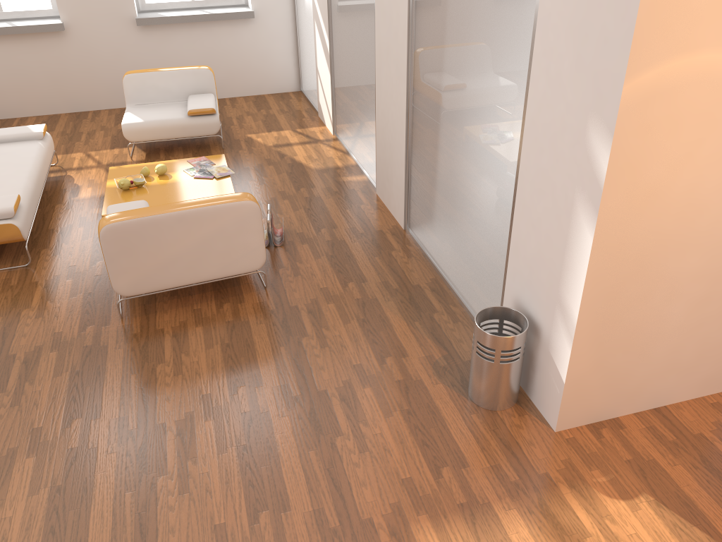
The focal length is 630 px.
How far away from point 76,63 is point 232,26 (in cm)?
183

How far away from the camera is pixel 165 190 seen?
16.5ft

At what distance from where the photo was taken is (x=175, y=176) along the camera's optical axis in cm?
527

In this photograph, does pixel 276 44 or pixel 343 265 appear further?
pixel 276 44

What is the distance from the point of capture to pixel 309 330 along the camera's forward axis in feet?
11.9

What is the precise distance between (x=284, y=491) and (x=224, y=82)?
6.18 m

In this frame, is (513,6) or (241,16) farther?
(241,16)

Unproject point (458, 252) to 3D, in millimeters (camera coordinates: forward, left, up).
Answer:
(3773, -589, 113)

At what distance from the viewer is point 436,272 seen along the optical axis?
4164mm

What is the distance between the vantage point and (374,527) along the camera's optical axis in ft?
8.22

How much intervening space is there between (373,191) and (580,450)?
9.93 feet

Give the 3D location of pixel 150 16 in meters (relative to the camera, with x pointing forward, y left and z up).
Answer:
(7.14, 2.40, 2.90)

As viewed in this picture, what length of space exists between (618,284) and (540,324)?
0.45 m

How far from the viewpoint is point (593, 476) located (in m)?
2.70

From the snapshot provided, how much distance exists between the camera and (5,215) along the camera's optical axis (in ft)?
13.6

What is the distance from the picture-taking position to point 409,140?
4.30 metres

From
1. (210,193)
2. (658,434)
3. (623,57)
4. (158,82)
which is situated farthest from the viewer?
(158,82)

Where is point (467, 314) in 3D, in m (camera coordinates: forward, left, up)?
(3.75, -0.64, -0.26)

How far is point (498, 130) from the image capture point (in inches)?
119

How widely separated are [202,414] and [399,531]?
3.76ft

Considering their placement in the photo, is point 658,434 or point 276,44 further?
point 276,44

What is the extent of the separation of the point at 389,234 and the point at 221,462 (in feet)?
7.57

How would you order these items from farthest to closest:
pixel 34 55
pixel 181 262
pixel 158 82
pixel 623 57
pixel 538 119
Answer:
pixel 34 55, pixel 158 82, pixel 181 262, pixel 538 119, pixel 623 57
